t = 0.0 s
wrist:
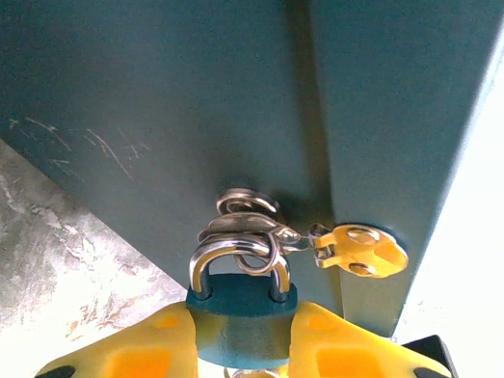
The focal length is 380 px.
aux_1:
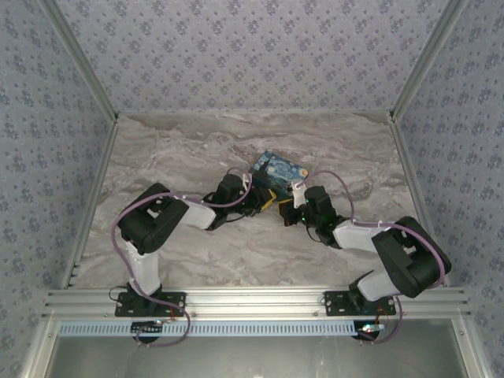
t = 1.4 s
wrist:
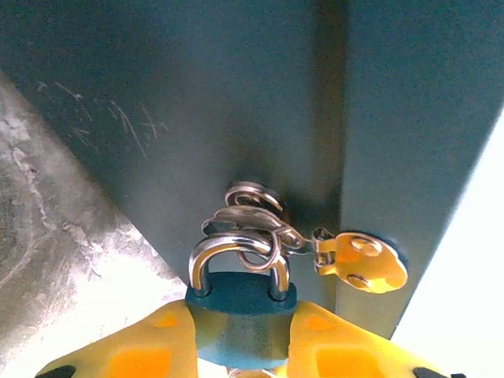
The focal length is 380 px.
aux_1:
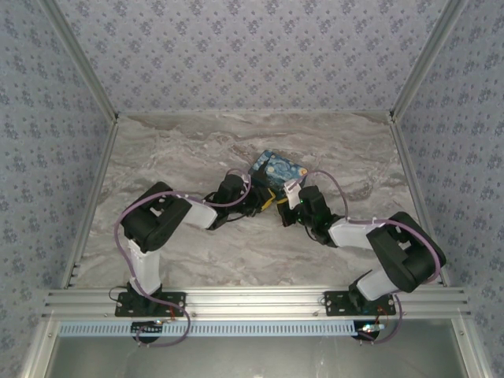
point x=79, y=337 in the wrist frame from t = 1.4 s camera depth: 4 inches
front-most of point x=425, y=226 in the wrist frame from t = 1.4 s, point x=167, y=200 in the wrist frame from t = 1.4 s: Point x=425, y=226 in the wrist frame from t = 1.4 s
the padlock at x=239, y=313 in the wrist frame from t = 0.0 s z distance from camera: 3 inches
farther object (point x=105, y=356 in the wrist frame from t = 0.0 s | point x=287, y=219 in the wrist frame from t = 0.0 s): Point x=287, y=219 in the wrist frame from t = 0.0 s
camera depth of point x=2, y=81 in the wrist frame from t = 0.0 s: 3 inches
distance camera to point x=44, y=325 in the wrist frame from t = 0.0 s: 4 inches
